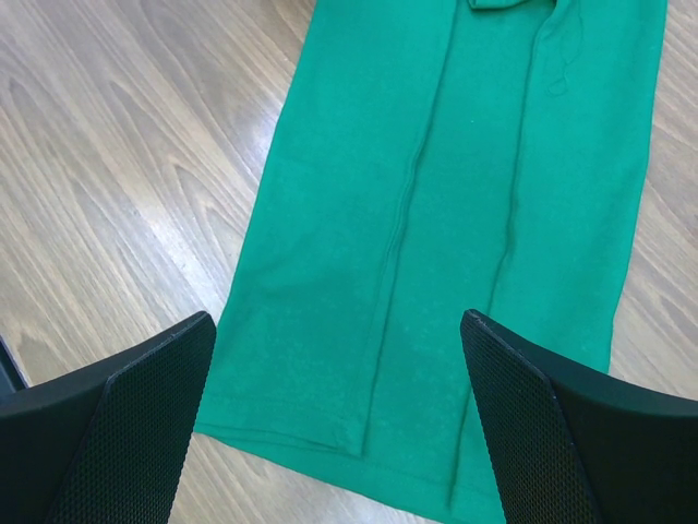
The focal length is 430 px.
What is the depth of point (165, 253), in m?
0.323
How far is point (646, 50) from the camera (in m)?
0.311
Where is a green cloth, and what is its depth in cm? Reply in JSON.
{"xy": [456, 163], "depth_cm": 31.1}
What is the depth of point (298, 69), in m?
0.334
